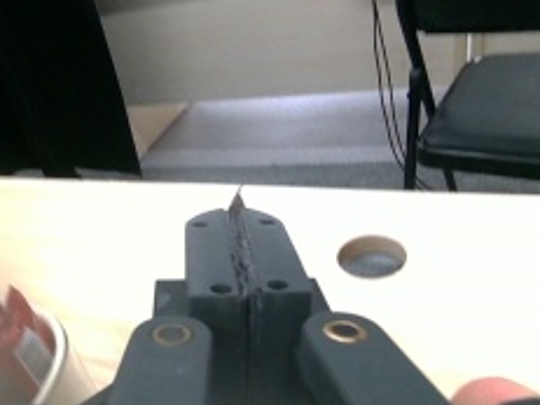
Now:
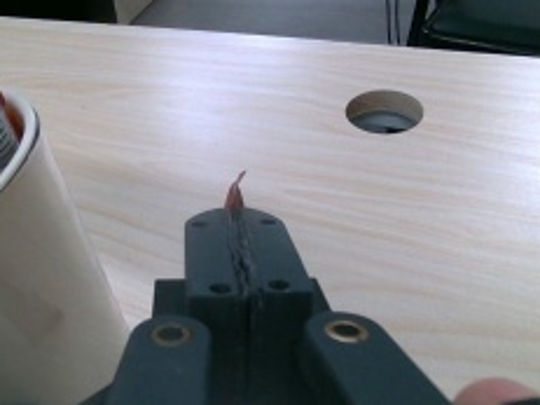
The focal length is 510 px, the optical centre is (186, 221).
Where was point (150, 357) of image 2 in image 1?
on the gripper
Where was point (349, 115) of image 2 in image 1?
[341, 261]
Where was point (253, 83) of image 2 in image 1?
hidden
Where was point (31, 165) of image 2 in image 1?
[63, 379]
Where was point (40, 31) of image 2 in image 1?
[67, 192]
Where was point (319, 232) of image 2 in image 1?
hidden
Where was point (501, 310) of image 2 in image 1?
out of view
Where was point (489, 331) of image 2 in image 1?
out of view
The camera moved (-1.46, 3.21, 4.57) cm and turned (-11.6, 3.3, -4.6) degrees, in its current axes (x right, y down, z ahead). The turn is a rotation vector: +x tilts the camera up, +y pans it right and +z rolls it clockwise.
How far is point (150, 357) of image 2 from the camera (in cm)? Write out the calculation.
In image 1: it moves with the camera, so can't triangulate
Estimated depth: about 6.6 cm
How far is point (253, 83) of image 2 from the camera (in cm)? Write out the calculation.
In image 1: hidden, so can't triangulate
Estimated depth: about 39.7 cm
